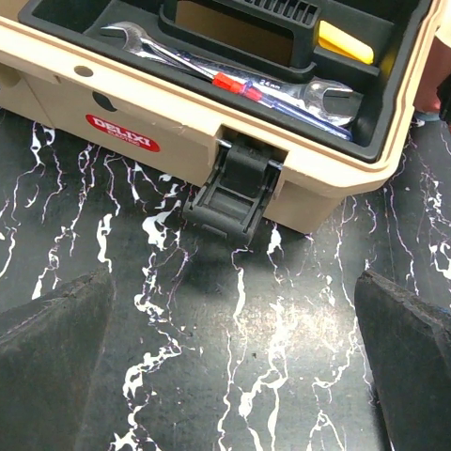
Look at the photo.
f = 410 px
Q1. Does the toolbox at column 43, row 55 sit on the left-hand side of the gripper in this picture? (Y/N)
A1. Y

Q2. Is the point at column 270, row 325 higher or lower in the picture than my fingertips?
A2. lower

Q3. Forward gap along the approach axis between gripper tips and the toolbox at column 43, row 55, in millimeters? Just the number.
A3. 193

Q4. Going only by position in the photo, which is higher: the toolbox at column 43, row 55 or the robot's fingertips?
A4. the toolbox at column 43, row 55

